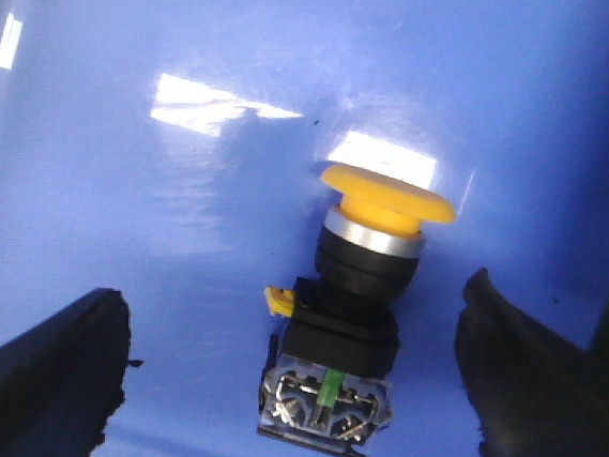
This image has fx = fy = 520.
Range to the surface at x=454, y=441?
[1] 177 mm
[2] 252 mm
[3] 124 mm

[1]

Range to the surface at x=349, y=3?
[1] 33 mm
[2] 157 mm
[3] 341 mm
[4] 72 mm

[2]

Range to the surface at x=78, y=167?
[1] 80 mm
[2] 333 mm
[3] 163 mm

[3]

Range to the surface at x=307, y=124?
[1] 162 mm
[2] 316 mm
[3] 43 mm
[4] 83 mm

[1]

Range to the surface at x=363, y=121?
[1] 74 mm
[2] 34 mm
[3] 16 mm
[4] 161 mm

[4]

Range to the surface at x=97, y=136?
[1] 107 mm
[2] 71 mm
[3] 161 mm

[3]

